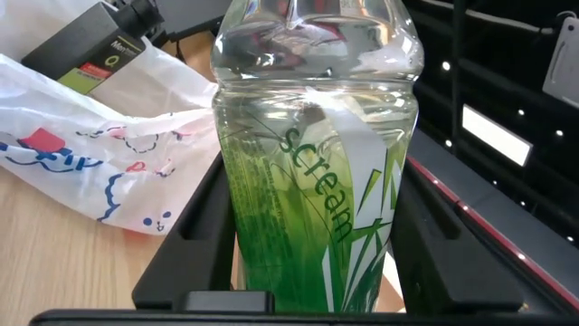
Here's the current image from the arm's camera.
<question>Which is nearer to us in this shot, point [346, 246] or point [2, 282]?</question>
<answer>Point [346, 246].</answer>
<question>Range to point [54, 278], in mm?</question>
<answer>188 millimeters.</answer>
<question>Of the two, point [115, 205] and point [347, 267], which one is farther back?</question>
<answer>Point [115, 205].</answer>
<question>What's the range from the camera to point [230, 148], in mm?</question>
<answer>85 millimeters.</answer>
<question>what depth is point [336, 122] at
Answer in mm.</question>
<answer>75 millimeters.</answer>
<question>Let me check the distance from point [2, 282] to point [346, 246]. Answer in mm.</question>
<answer>196 millimeters.</answer>
<question>Point [347, 267] and point [336, 122]: distance, in mm?</question>
<answer>44 millimeters.</answer>
